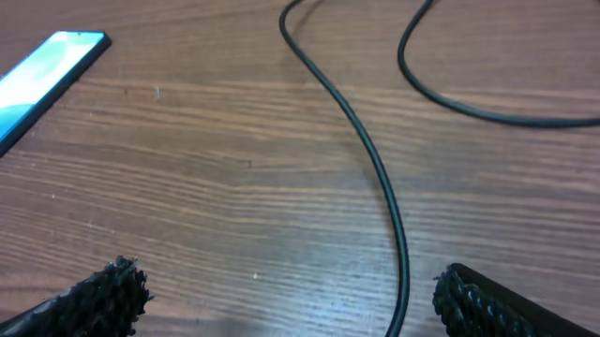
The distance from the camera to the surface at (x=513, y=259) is 13.9 cm.
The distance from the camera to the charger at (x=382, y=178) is 15.6 cm.
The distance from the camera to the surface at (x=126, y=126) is 23.3 cm.
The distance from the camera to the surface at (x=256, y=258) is 15.9 cm.
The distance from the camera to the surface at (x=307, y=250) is 15.7 cm.
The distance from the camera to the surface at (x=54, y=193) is 20.6 cm.
